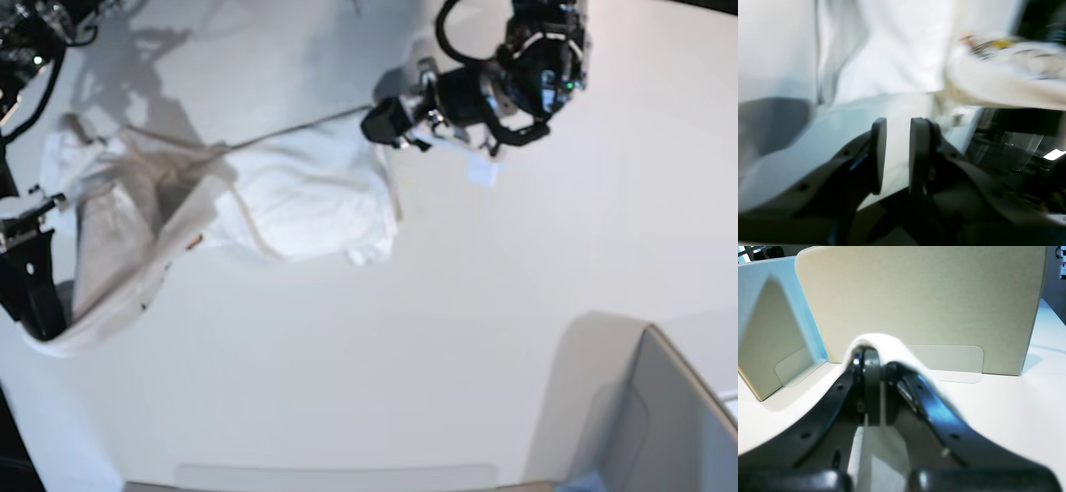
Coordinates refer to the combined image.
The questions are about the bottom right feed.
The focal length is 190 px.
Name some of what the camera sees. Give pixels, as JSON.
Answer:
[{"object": "t-shirt", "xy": [908, 351]}]

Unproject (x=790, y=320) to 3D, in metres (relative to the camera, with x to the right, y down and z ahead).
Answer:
(-0.436, -0.189, 0.701)

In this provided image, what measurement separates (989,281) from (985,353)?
0.215 m

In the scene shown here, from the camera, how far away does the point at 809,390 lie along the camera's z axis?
675 mm

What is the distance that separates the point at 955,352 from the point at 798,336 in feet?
2.024

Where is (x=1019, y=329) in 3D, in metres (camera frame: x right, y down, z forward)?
(0.316, -0.105, 0.524)

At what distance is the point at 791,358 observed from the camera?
0.728 m

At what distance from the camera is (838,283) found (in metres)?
0.578

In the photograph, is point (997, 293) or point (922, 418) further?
point (997, 293)

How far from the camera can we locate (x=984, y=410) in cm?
51.2

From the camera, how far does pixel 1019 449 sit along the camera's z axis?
41.4 cm

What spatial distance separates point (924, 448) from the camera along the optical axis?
0.224 ft

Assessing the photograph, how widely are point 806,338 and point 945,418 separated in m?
0.845

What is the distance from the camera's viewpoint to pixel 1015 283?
450mm

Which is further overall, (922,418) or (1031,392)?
(1031,392)

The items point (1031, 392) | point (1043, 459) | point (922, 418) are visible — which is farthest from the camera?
point (1031, 392)

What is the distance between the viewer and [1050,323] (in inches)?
35.37

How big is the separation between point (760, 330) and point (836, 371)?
0.296 m
